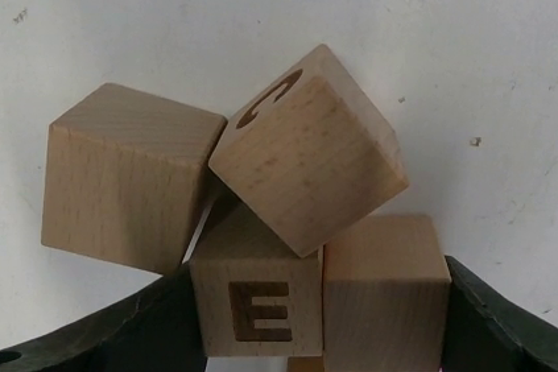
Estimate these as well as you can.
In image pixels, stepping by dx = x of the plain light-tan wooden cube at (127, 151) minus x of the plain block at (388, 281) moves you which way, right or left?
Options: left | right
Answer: left
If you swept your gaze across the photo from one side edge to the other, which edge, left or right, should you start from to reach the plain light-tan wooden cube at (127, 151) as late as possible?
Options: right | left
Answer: right
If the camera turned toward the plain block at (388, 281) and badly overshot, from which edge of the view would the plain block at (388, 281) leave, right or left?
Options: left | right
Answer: left
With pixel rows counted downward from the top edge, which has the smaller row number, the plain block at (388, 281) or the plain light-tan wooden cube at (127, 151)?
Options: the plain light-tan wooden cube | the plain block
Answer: the plain light-tan wooden cube
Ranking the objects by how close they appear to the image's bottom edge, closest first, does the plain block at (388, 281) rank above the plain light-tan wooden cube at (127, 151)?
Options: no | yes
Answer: yes
